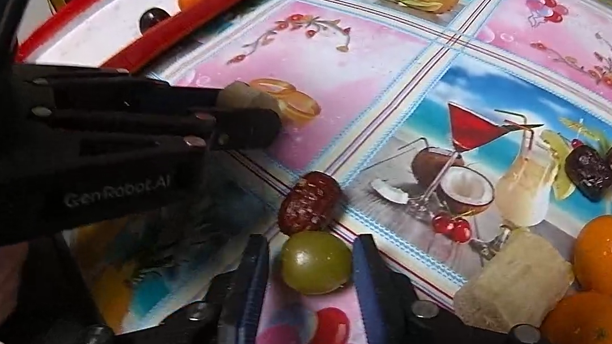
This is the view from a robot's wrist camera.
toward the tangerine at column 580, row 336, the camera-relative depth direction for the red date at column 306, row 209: closer
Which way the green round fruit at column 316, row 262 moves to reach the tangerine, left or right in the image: right.
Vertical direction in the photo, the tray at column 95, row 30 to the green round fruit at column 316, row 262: down.
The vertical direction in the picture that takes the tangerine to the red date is up.
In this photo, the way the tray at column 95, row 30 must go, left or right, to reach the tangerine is right.
